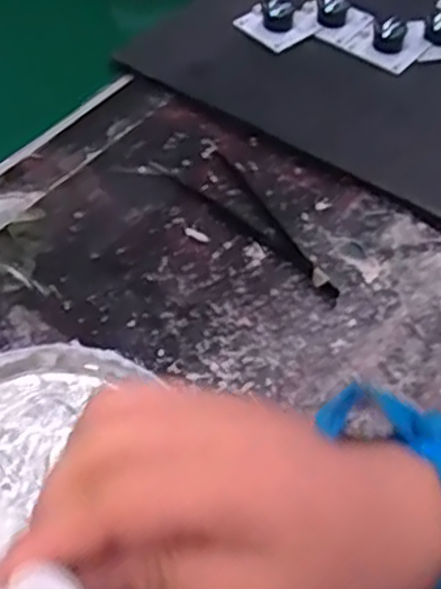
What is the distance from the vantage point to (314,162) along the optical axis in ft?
1.511

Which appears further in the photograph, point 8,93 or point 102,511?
point 8,93

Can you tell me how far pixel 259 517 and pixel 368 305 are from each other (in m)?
0.209

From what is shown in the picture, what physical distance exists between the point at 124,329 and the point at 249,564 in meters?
0.190

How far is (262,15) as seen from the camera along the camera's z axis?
1.765ft

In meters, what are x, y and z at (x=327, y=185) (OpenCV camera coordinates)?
(0.061, -0.061, 0.451)

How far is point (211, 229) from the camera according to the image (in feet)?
1.389

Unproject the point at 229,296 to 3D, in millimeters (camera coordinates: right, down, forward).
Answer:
(5, 1, 396)

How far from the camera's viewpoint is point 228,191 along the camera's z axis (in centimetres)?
44.5

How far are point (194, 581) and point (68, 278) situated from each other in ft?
0.721

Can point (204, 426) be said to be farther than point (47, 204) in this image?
No

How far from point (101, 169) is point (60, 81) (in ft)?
1.519

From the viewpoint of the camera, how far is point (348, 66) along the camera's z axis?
528 millimetres

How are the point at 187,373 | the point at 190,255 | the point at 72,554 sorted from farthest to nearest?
the point at 190,255 → the point at 187,373 → the point at 72,554

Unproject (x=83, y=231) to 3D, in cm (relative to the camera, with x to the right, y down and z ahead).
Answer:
(-7.2, -3.3, 42.3)

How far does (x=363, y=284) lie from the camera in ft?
1.324

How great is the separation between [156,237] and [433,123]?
19.8cm

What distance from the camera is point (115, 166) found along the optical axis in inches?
18.07

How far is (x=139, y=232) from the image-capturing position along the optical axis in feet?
1.393

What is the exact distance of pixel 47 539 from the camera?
201mm

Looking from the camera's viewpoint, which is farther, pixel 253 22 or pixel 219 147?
pixel 253 22

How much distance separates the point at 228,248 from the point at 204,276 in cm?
2.3

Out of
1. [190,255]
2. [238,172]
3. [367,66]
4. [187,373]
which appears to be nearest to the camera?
[187,373]
